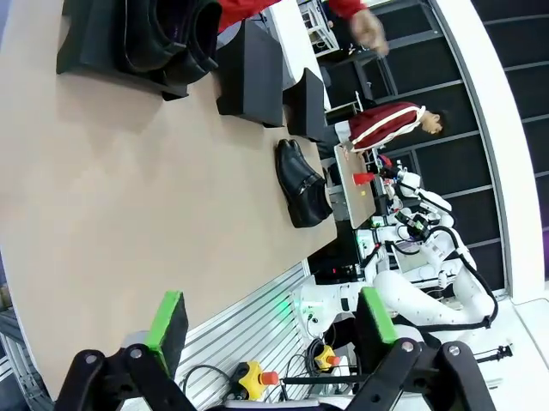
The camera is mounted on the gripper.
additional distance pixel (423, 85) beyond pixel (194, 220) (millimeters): 3382
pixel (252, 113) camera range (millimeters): 694
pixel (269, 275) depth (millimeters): 727
